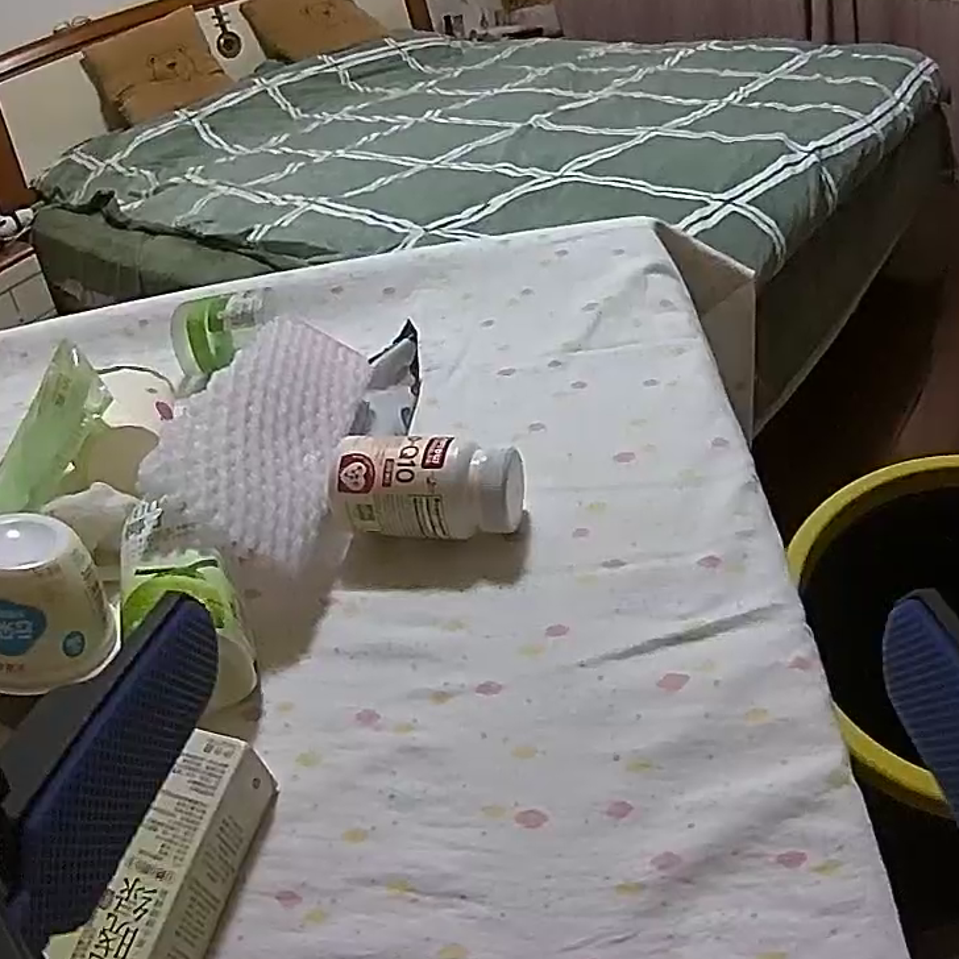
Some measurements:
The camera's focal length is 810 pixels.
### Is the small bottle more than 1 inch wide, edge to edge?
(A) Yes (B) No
(A)

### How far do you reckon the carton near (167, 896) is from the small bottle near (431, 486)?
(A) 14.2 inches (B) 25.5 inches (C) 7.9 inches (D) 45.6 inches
(C)

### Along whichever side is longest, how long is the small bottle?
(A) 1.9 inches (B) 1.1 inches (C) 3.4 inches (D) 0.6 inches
(C)

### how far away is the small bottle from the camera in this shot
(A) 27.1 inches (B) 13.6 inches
(B)

